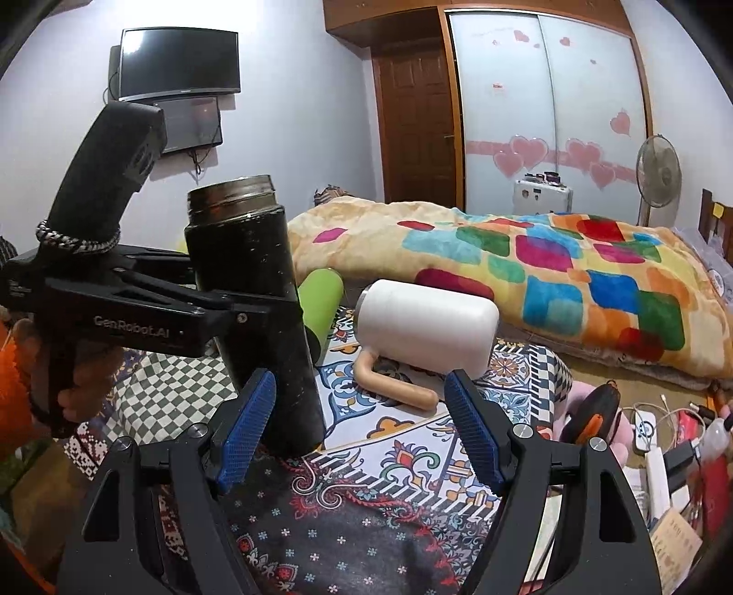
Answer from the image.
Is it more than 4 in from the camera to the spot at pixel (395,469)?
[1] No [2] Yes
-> 2
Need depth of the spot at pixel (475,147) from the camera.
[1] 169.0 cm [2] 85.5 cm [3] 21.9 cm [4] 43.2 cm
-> 1
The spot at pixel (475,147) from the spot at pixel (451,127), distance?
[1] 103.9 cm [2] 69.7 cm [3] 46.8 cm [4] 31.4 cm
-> 2
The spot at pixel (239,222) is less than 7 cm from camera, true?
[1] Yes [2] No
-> 2
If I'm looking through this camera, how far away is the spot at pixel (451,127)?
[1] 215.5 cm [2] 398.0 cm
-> 1
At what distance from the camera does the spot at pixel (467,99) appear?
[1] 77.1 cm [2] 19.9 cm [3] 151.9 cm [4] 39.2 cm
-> 3
